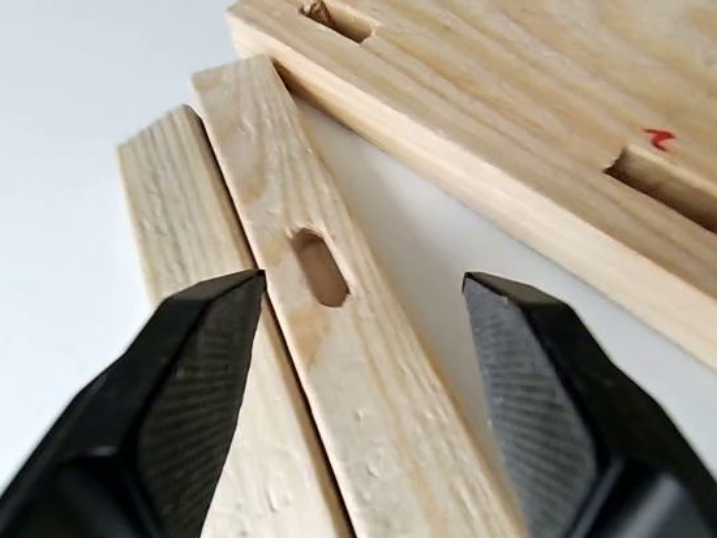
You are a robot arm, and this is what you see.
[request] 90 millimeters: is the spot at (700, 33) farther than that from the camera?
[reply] Yes
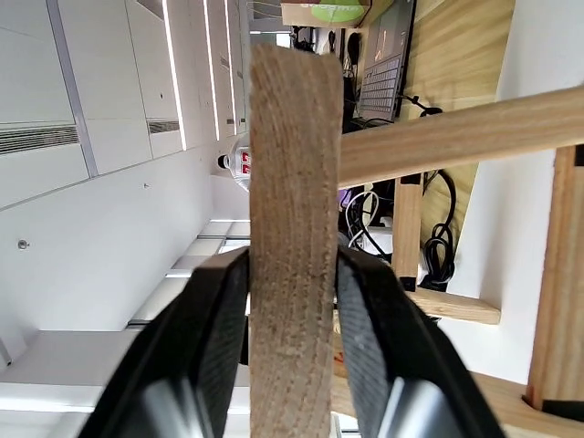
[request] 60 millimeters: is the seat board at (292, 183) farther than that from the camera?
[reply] Yes
